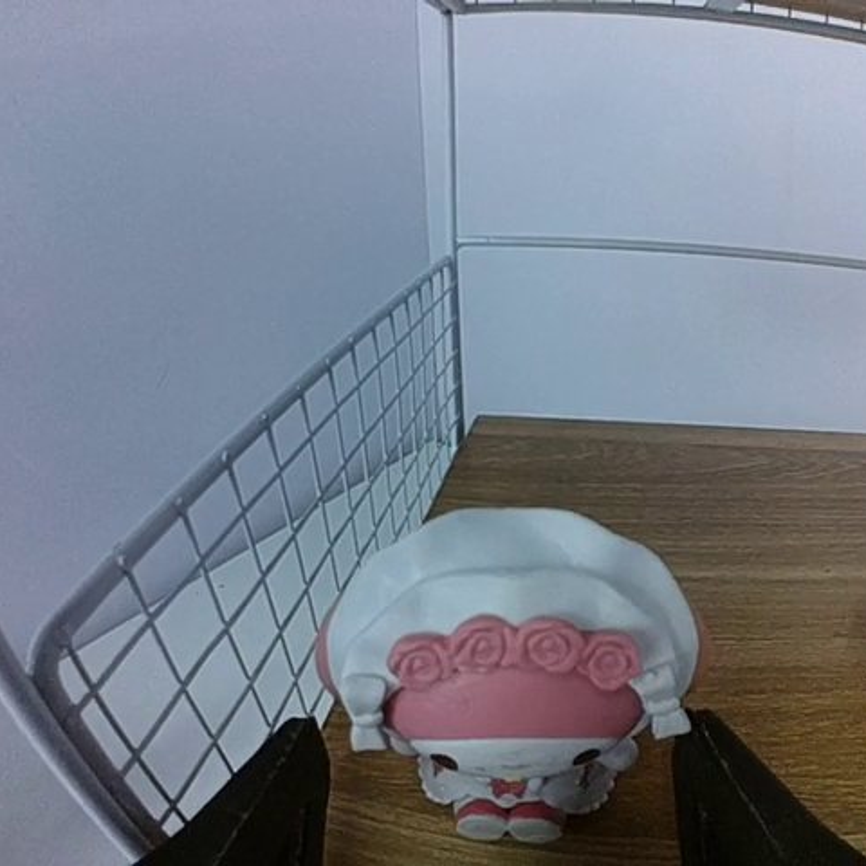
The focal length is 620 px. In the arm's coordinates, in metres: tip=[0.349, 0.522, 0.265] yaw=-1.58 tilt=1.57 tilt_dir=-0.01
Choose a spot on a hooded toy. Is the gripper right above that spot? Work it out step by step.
Hooded toy: pixel (513, 632)
Going straight down, the gripper lands at: (498, 750)
Offset right in the picture ≈ 0.003 m
Offset up in the picture ≈ -0.008 m (measured in the arm's xy plane; from this camera angle, the point appears above the landing spot)
Picture right, in the arm's axes = (cos(yaw), sin(yaw)) = (cos(-1.58), sin(-1.58)) = (-0.009, -1.000)
Picture up, in the arm's axes = (-sin(yaw), cos(yaw)) = (1.000, -0.009)
Move = offset right · picture right + offset up · picture up = 0.003 · (-0.009, -1.000) + (-0.008) · (1.000, -0.009) = (-0.008, -0.003) m
New position = tip + move = (0.349, 0.522) + (-0.008, -0.003) = (0.341, 0.519) m
Length of the move = √((-0.008)² + (-0.003)²) = 0.009 m
Lined up (within 0.02 m)? 0.009 < 0.02, so yes
